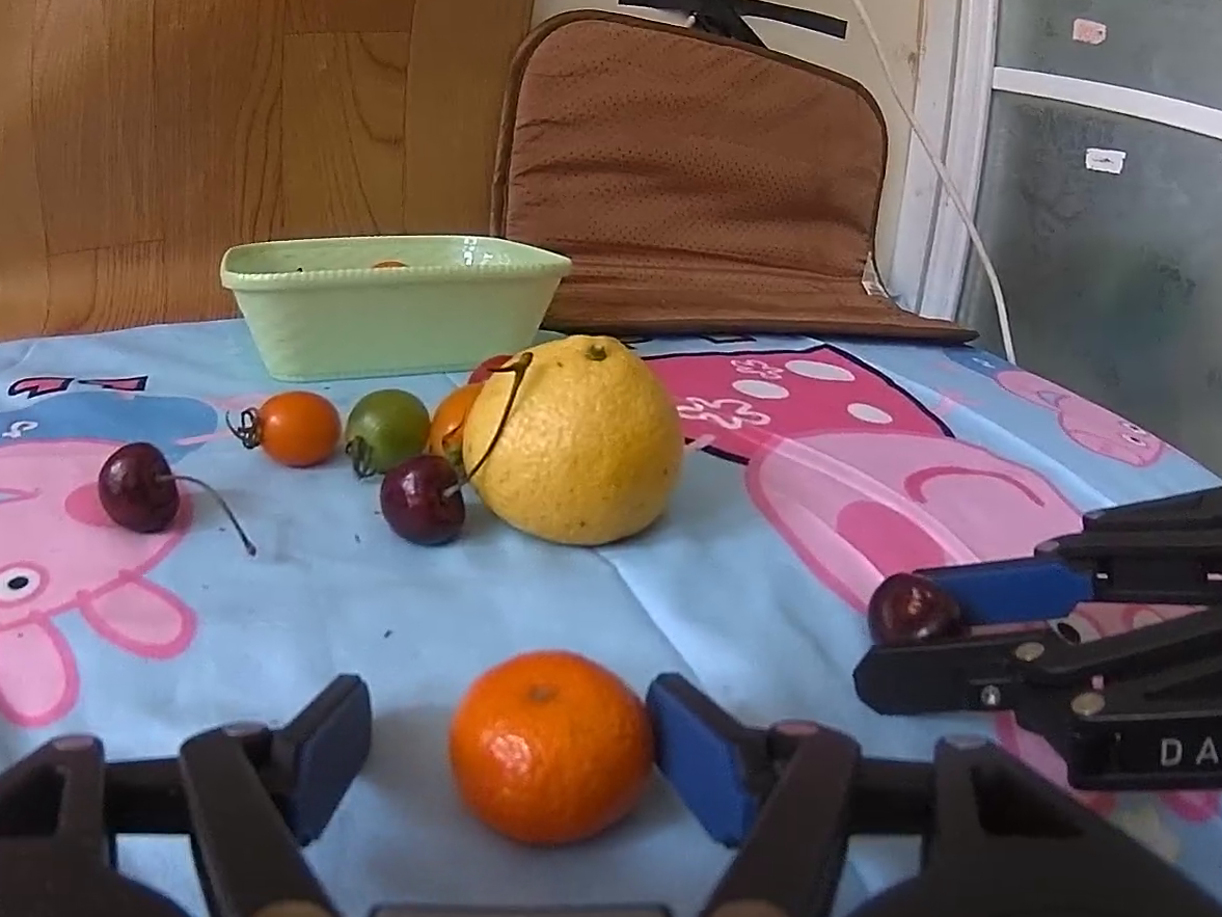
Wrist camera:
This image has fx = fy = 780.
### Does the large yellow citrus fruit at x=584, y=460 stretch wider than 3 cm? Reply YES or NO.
YES.

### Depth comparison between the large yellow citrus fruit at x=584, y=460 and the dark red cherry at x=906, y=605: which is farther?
The large yellow citrus fruit.

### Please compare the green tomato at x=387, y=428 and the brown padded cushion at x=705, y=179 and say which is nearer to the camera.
The green tomato.

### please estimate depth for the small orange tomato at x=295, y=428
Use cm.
26.5 cm.

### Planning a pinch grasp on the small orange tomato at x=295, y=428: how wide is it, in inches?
1.3 in.

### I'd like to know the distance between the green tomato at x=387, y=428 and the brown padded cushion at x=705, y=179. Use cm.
44.9 cm.

